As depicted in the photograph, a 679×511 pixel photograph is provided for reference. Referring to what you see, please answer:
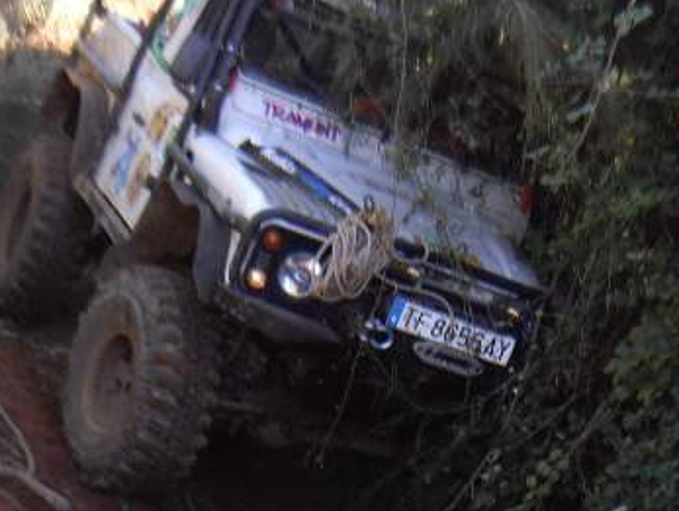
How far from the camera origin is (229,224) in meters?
5.83

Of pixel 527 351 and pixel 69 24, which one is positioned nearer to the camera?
pixel 527 351

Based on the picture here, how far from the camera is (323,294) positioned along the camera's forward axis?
18.3ft

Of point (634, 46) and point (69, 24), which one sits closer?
point (634, 46)

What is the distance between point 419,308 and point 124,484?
4.18 feet

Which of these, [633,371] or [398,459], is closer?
[633,371]

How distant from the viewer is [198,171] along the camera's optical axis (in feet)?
20.3

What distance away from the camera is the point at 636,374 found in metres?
5.45

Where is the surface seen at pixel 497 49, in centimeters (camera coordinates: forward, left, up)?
(646, -62, 80)

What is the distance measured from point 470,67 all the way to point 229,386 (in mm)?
1561

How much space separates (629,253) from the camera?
572 cm

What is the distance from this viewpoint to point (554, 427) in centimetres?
591

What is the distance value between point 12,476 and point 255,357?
38.5 inches

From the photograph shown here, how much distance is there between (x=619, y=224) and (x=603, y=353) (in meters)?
0.47

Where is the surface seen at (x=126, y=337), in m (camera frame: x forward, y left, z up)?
(6.29, 0.79, -0.31)

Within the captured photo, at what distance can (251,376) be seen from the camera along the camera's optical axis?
632 centimetres

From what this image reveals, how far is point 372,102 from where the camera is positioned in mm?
6745

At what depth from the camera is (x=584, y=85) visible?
5961 mm

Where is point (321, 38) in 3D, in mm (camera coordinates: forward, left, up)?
(6911, 71, 896)

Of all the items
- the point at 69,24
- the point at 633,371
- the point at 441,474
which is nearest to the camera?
the point at 633,371

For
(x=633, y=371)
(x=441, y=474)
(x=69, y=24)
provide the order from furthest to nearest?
(x=69, y=24) → (x=441, y=474) → (x=633, y=371)

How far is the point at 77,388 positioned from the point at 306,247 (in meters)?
1.30

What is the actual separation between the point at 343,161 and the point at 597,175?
109 cm
